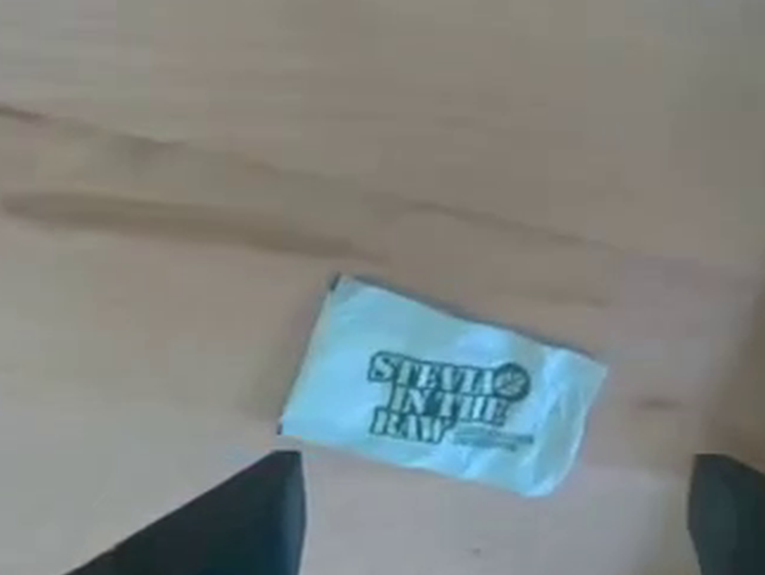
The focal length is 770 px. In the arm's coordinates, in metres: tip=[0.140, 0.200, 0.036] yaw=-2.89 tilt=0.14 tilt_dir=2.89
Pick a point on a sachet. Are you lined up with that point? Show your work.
Sachet: at (440, 419)
Where the gripper would land: (466, 361)
Error right in the picture ≈ -0.005 m
Error up in the picture ≈ -0.012 m
Picture right, in the arm's axes = (cos(yaw), sin(yaw)) = (cos(-2.89), sin(-2.89)) = (-0.969, -0.249)
Picture up, in the arm's axes = (-sin(yaw), cos(yaw)) = (0.249, -0.969)
Move = error right · picture right + error up · picture up = -0.005 · (-0.969, -0.249) + (-0.012) · (0.249, -0.969) = (0.002, 0.013) m
Target = tip + move = (0.140, 0.200) + (0.002, 0.013) = (0.142, 0.213) m
Length of the move = √(0.002² + 0.013²) = 0.013 m
Lined up (within 0.02 m)? 0.013 < 0.02, so yes
